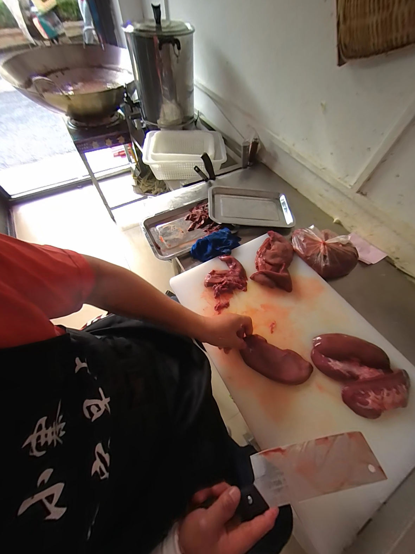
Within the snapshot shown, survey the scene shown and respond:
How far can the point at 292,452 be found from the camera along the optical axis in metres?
0.35

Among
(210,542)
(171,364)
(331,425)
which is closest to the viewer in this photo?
(210,542)

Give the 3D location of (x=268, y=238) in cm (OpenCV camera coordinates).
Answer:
(19.5, -12.5, 63.4)

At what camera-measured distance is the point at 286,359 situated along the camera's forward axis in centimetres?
45.7

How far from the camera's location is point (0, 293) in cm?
18.4

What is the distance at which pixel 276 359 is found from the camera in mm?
456

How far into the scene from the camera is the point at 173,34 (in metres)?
0.80

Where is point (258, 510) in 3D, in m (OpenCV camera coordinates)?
(0.079, 0.364, 0.306)

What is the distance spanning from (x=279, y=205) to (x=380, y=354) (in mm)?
571

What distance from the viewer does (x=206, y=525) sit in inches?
11.33

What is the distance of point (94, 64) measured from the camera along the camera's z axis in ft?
4.54

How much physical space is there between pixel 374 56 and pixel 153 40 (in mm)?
786

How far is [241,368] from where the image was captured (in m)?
0.45

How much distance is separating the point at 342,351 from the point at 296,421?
0.19 metres

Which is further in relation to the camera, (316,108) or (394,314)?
(316,108)

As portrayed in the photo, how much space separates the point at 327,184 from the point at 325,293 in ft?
1.40

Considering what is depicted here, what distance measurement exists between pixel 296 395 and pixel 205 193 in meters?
0.70

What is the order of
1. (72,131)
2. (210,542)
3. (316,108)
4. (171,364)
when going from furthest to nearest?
(72,131) > (316,108) > (171,364) > (210,542)

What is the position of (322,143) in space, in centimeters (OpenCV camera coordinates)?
(39.0, -45.5, 66.8)

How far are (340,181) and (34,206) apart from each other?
245.5 cm

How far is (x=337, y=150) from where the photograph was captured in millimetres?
640

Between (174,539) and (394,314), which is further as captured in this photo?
(394,314)

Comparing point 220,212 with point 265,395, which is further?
point 220,212
